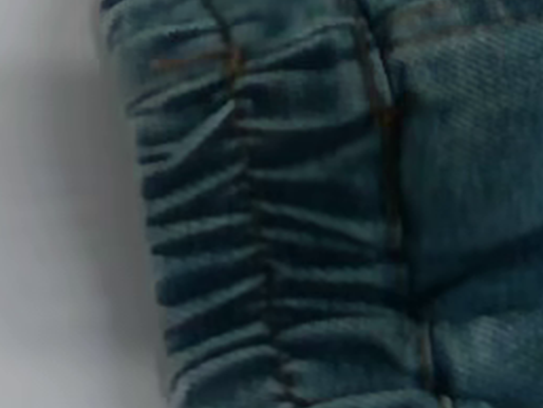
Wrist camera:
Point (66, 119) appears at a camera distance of 240 millimeters.
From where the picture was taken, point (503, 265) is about 227 millimeters away.
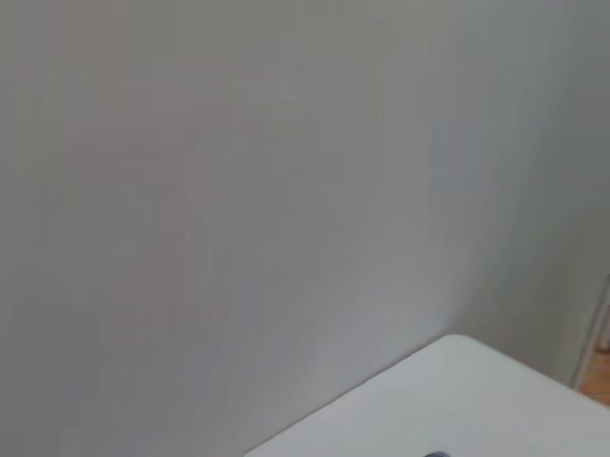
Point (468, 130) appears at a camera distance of 630 millimeters.
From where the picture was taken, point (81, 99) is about 337 millimeters away.
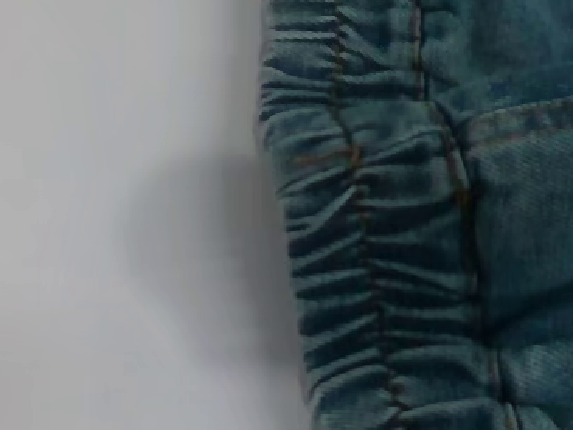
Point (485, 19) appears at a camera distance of 260 millimeters.
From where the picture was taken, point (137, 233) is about 244 millimeters away.
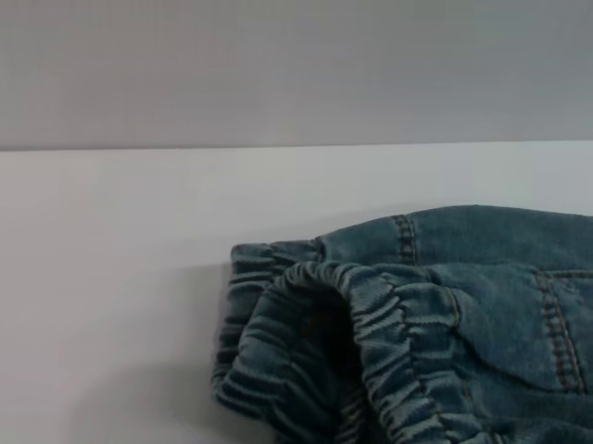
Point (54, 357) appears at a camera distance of 235 millimeters.
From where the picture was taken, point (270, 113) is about 332 millimeters away.
